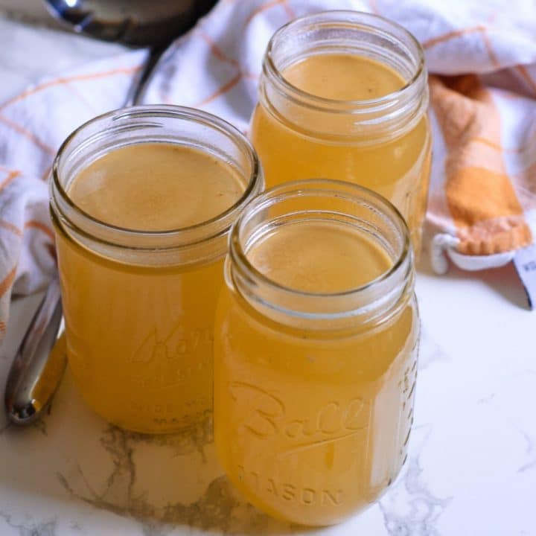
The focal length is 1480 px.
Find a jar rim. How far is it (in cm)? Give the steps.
Location: (166, 113)
Edges: (51, 173), (257, 158)
Span in the image = √((257 − 51)² + (173 − 158)²) = 207 px
True span ≈ 8.3 cm
Distance from the camera = focal length × true span / span in the image = 1480 × 8.3 / 207 = 59.3 cm
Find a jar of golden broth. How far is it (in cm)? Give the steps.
Location: (316, 350)
Edges: (307, 522), (324, 180)
Span in the image = √((324 − 307)² + (522 − 180)²) = 342 px
True span ≈ 12.9 cm
Distance from the camera = focal length × true span / span in the image = 1480 × 12.9 / 342 = 55.8 cm
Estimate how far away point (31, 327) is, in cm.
66.2
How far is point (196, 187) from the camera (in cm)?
59.8
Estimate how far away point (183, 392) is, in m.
0.612
